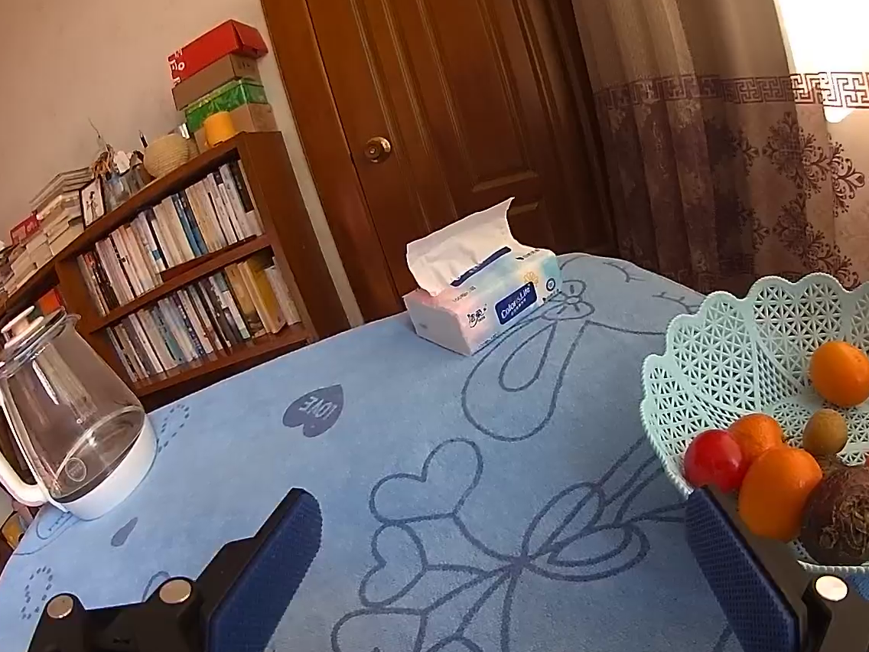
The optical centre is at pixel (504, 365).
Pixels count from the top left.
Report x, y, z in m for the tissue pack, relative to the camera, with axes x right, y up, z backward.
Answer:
(-0.021, 0.070, -0.419)
